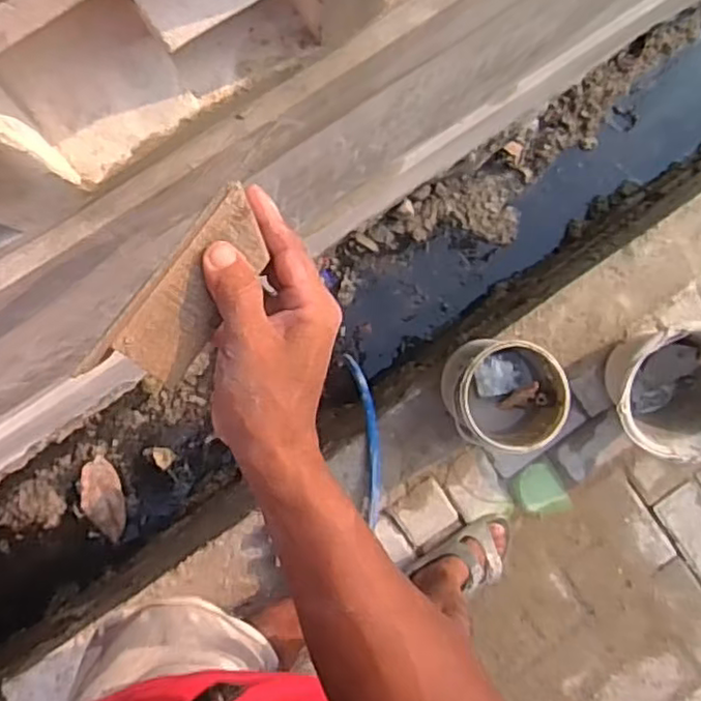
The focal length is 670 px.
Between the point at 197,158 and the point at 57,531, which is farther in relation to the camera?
the point at 57,531

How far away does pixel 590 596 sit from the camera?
1273 mm

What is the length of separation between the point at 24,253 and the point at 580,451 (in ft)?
3.632

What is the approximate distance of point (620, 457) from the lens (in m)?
1.273

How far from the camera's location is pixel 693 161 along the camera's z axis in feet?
4.862

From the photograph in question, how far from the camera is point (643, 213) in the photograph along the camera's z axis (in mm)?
1344

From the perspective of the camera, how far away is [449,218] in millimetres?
1535

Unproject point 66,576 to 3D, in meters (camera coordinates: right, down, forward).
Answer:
(-0.625, 0.490, 1.544)

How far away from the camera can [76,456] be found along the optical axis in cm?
150.9

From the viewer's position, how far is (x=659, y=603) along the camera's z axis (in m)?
1.268

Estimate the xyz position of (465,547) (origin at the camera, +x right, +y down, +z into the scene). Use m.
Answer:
(0.202, 0.339, 1.214)

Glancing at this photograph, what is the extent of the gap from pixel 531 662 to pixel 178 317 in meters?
1.158

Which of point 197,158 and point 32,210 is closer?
point 32,210

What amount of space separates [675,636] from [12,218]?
4.336 feet

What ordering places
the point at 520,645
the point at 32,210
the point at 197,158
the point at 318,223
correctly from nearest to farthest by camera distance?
the point at 32,210 < the point at 197,158 < the point at 318,223 < the point at 520,645

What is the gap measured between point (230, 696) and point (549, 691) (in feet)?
2.976

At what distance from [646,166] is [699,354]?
1.959 feet

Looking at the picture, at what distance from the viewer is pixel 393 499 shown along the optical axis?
1.233 m

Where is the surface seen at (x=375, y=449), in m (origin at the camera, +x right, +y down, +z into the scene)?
(0.044, 0.169, 1.203)

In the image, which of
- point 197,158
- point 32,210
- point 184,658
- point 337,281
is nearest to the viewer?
point 32,210

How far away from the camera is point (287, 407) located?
13.60 inches

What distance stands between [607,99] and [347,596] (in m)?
1.479

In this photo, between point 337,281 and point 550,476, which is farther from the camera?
point 337,281
